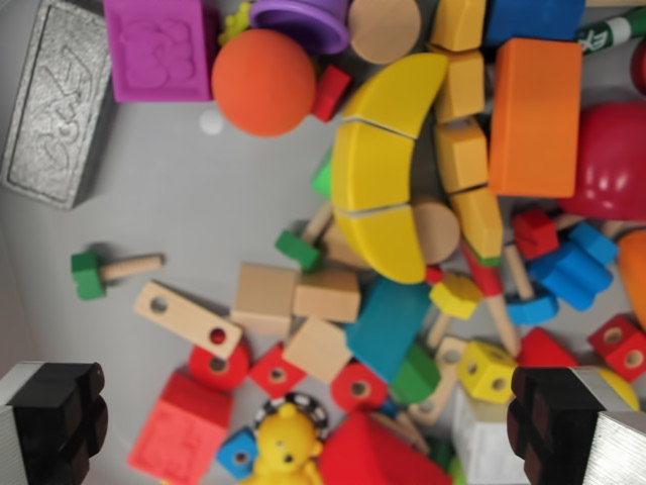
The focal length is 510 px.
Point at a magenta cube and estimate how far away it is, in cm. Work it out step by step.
Location: (163, 39)
Opposite edges: (110, 51), (215, 51)
Apparent span = 215 − 110 = 105 px
Real span ≈ 5.6 cm
Distance from the camera = focal length × real span ÷ apparent span = 510 × 5.6 ÷ 105 = 27.2 cm
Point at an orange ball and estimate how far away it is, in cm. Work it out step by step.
Location: (263, 80)
Opposite edges: (263, 29), (263, 135)
Apparent span = 135 − 29 = 106 px
Real span ≈ 5.6 cm
Distance from the camera = focal length × real span ÷ apparent span = 510 × 5.6 ÷ 106 = 26.9 cm
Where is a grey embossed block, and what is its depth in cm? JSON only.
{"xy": [64, 103], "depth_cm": 31.3}
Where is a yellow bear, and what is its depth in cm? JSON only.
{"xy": [288, 442], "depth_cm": 39.2}
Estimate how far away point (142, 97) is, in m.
0.289
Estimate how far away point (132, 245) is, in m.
0.371
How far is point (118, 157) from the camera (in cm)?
35.0
